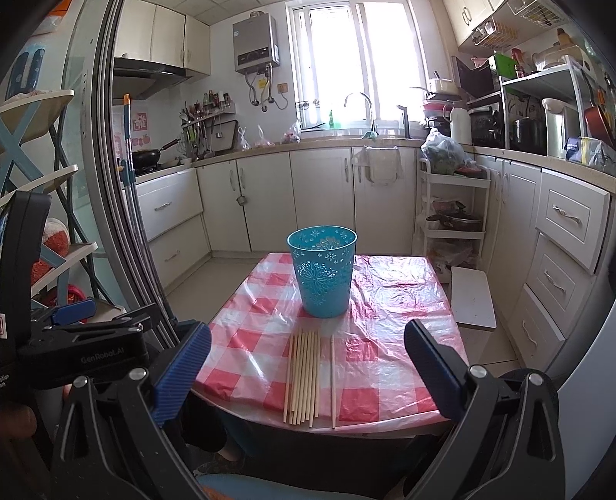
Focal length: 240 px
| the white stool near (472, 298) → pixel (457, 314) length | 11.7 centimeters |
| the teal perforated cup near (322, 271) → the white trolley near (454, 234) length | 95.4 centimeters |
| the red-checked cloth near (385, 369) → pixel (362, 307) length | 17.3 centimeters |
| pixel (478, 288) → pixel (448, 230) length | 41.5 centimeters |
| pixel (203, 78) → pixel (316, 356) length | 242.5 centimeters |
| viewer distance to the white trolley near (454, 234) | 103.1 centimeters |
